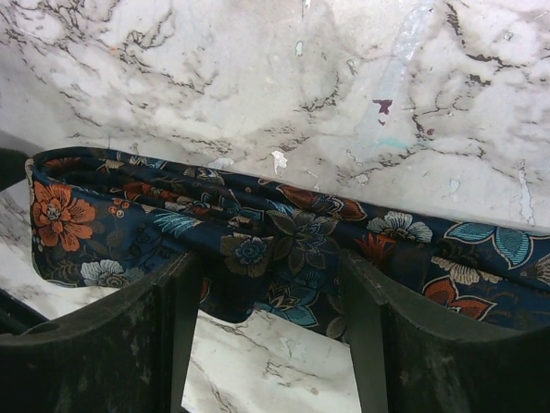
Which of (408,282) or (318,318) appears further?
(318,318)

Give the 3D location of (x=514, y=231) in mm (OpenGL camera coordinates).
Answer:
(83, -9, -123)

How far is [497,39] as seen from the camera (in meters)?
0.112

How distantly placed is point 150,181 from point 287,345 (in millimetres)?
104

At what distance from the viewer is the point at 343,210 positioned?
0.141 meters

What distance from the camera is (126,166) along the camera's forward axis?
175 millimetres

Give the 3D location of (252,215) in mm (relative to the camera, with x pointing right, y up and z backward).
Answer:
(-10, -4, -155)

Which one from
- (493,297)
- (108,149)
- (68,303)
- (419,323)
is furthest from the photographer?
(68,303)

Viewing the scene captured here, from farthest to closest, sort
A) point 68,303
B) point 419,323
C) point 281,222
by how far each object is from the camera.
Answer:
point 68,303
point 281,222
point 419,323

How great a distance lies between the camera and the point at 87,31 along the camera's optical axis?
0.172m

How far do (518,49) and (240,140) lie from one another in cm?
10.4

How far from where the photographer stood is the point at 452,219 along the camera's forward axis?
0.436 ft

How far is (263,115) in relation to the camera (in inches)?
5.91

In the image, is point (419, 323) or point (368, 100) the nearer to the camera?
point (419, 323)

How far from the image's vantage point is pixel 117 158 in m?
0.181

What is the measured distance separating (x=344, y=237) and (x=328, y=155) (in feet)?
0.109

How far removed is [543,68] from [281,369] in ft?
0.555

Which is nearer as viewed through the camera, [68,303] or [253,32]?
[253,32]

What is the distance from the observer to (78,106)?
0.618 feet

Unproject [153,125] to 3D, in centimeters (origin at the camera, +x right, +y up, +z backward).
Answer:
(-5.8, 3.8, -17.3)

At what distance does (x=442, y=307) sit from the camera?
84 millimetres

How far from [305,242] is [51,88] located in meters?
0.157

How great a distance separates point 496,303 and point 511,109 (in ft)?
0.215
